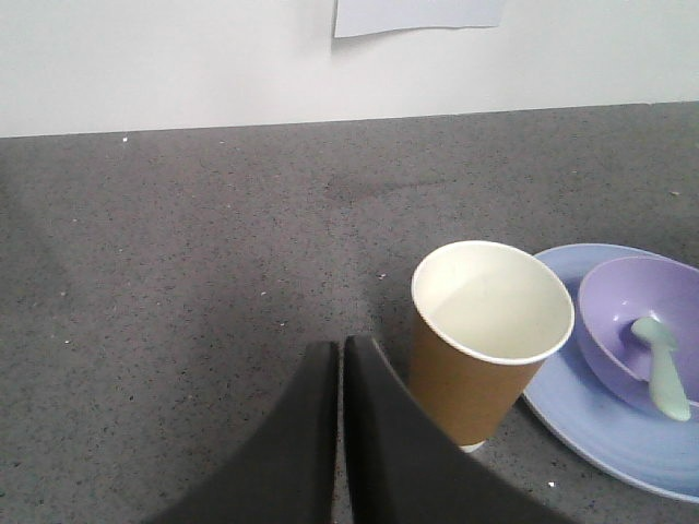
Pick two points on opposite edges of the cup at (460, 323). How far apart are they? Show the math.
Physical size: about 7.9 cm
Edges: (412, 285), (531, 378)
Size in the image = sqrt((531 - 412)^2 + (378 - 285)^2) = 151 px
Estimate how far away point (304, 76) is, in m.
0.633
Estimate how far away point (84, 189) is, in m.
0.553
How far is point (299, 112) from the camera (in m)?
0.665
